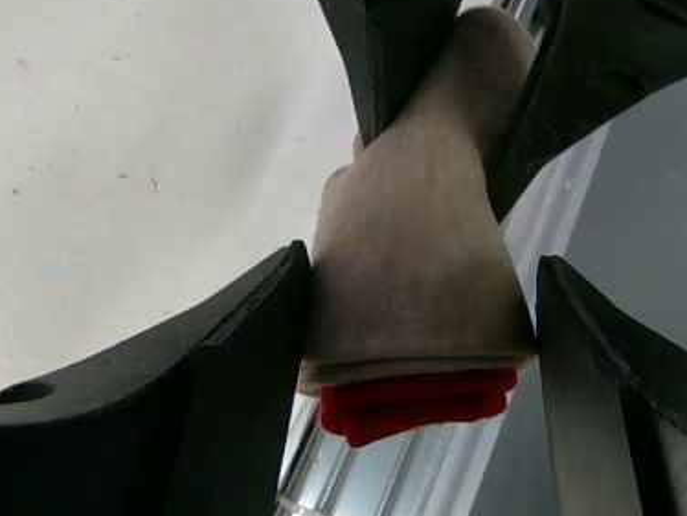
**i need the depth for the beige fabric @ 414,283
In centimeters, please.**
13.1 cm

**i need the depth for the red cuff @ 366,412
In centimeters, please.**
13.3 cm

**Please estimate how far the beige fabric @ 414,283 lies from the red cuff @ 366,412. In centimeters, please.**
2.6 cm

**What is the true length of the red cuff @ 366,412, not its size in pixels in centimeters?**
3.7 cm

